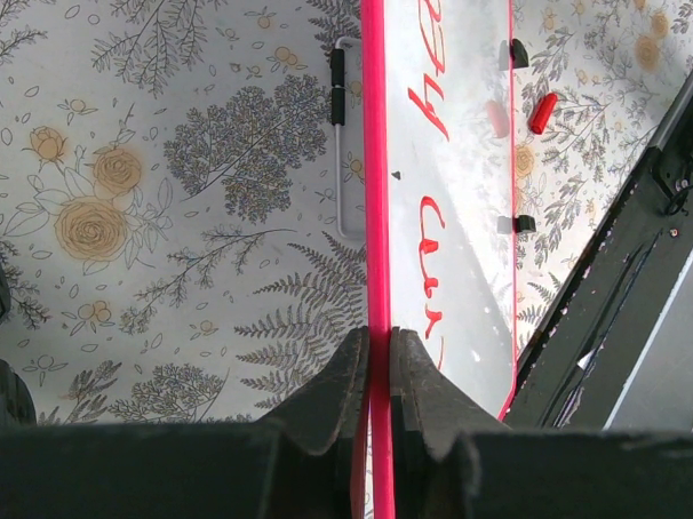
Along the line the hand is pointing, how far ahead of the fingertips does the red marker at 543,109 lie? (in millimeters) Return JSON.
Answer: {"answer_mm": 337}
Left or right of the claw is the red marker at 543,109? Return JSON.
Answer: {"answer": "right"}
